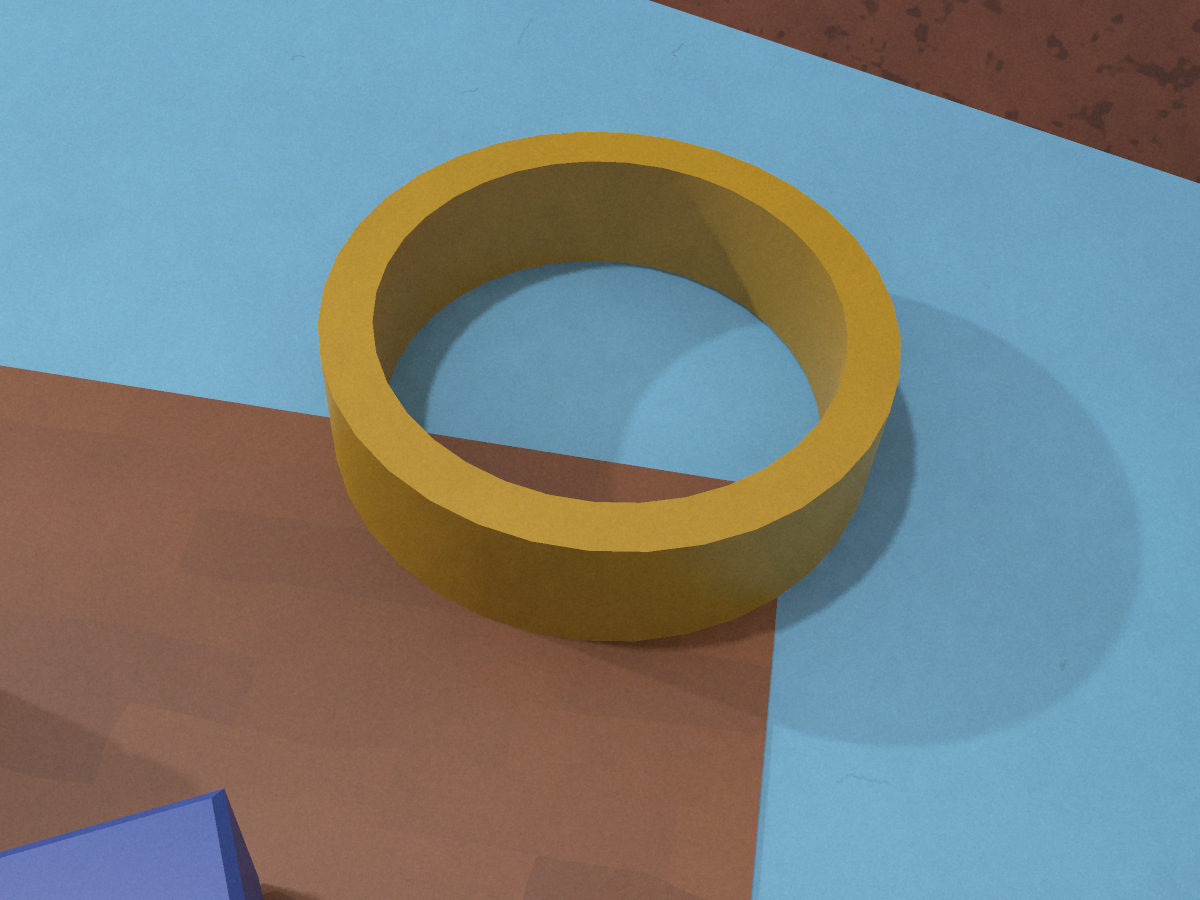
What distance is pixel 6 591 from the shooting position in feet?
0.667

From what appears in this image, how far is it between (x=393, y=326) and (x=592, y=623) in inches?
2.59

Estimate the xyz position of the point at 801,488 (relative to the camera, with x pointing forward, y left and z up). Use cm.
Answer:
(19.3, -2.9, -0.6)

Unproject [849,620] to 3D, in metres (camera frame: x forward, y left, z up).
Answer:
(0.209, -0.039, -0.027)

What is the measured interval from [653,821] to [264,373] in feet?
0.346

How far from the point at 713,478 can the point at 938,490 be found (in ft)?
0.126

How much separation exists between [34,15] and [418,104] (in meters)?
0.092

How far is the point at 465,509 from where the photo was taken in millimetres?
188

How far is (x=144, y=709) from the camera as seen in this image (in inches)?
7.57

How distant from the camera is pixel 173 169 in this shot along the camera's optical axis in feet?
0.878

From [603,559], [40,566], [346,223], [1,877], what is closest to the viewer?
[1,877]

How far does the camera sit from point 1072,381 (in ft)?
0.800

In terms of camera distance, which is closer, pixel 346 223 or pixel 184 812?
pixel 184 812

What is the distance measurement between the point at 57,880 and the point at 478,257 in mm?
134

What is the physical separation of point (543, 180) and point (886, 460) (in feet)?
0.257

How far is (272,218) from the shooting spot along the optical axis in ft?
0.853

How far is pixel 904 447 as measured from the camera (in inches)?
9.12

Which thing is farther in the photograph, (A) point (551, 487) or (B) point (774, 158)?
(B) point (774, 158)

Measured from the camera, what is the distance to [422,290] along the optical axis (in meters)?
0.236

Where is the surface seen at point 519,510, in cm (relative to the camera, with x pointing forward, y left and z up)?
(18.8, 1.1, -0.9)

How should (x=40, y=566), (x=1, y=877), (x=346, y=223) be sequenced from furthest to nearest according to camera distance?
(x=346, y=223) → (x=40, y=566) → (x=1, y=877)

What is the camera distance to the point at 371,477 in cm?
19.9

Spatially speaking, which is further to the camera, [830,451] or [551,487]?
[551,487]
